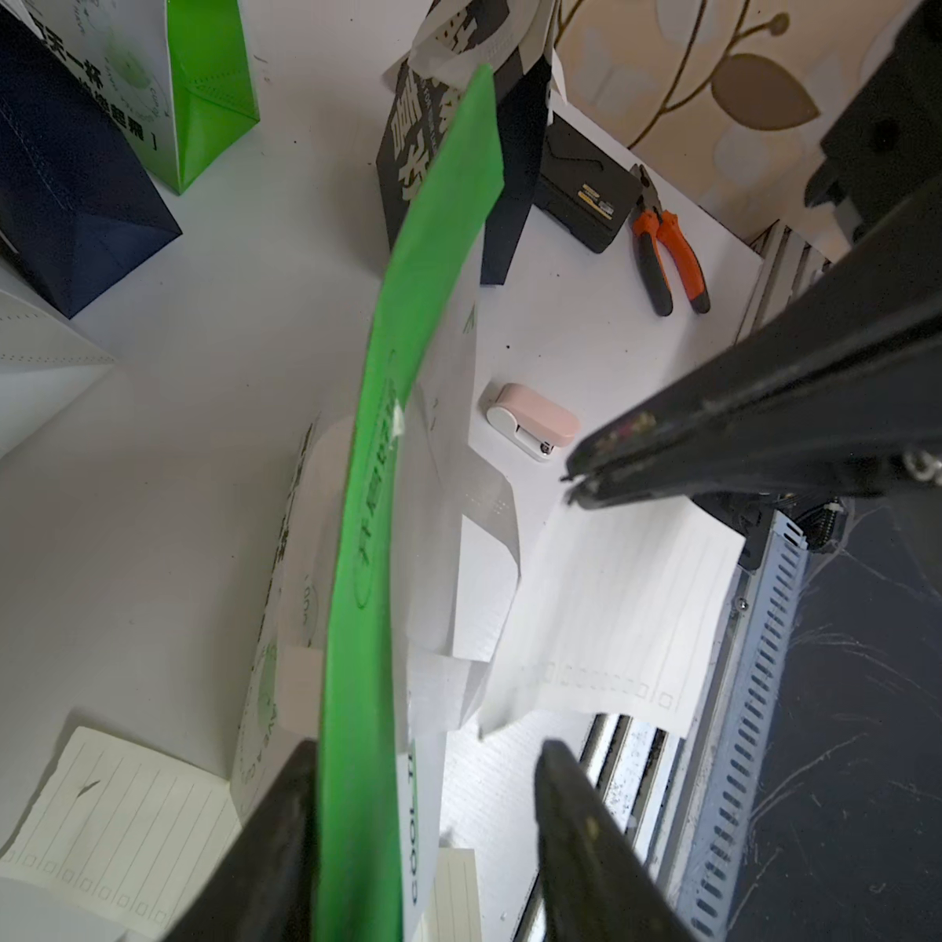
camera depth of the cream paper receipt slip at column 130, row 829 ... 11in
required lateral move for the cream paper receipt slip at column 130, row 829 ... left
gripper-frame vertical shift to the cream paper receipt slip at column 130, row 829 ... 8in down
